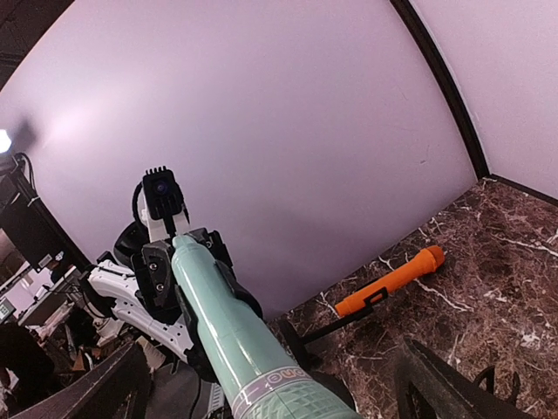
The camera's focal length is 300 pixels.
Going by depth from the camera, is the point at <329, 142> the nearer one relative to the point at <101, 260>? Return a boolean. False
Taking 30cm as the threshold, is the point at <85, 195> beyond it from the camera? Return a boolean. True
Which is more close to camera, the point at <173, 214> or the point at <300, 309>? point at <173, 214>
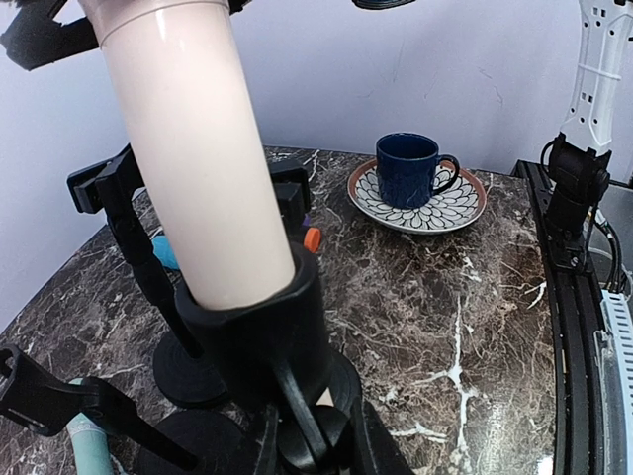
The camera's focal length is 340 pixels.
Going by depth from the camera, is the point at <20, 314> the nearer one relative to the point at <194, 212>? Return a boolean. False
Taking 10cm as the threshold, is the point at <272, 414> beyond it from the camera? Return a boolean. False
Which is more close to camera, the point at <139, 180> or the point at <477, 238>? point at <139, 180>
